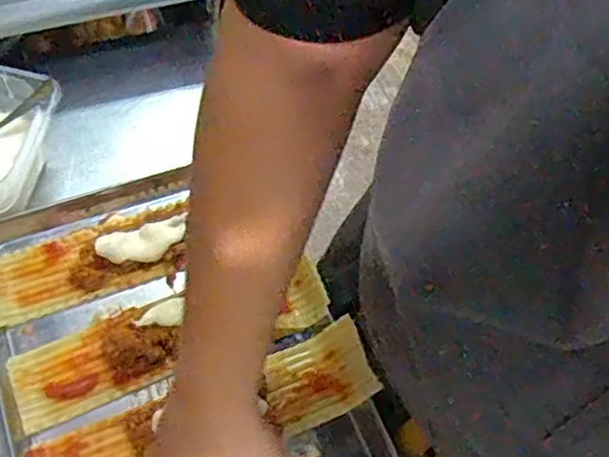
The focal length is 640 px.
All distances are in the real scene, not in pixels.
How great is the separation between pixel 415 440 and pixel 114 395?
10.44 inches

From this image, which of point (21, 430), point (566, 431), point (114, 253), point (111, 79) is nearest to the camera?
point (566, 431)

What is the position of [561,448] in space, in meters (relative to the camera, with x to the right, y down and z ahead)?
(0.118, 0.103, 0.317)

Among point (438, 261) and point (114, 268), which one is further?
point (114, 268)

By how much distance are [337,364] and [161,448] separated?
196mm

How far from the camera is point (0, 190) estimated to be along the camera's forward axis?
0.555m

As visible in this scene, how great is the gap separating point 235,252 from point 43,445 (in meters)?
0.282

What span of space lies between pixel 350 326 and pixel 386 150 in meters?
0.270

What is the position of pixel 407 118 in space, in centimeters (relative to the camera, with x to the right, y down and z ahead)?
(5.0, -5.5, 33.0)

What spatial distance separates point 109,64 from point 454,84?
21.44 inches

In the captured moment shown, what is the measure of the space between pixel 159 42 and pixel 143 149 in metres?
0.138

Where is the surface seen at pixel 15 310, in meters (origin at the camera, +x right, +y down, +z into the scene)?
(-0.277, 0.078, 0.579)

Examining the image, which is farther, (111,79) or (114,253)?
(111,79)

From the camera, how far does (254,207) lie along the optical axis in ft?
1.332

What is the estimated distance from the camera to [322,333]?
603 millimetres

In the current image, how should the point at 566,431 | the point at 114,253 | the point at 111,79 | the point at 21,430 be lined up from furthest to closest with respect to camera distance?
the point at 111,79
the point at 114,253
the point at 21,430
the point at 566,431

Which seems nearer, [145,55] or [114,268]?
[114,268]

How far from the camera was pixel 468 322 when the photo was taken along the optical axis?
31.9cm

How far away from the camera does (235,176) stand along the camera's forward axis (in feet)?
1.337

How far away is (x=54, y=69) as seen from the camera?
70.9 cm

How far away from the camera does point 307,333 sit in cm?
61.9

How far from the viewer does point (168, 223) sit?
0.624 meters

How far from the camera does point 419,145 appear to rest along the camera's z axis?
0.326m
